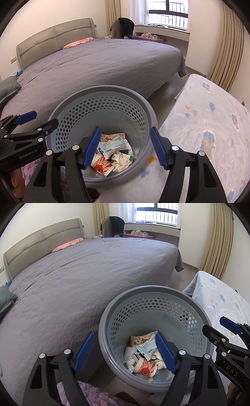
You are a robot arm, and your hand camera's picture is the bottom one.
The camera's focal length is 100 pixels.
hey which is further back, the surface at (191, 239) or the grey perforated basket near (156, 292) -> The surface at (191, 239).
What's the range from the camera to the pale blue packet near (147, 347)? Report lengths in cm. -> It's about 33 centimeters away.
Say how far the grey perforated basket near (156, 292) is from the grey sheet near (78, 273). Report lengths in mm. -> Around 290 millimeters, point to point.
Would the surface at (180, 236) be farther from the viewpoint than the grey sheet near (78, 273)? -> yes
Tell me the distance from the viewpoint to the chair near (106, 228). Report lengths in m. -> Close to 1.33 meters.
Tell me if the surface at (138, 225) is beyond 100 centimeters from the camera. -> yes
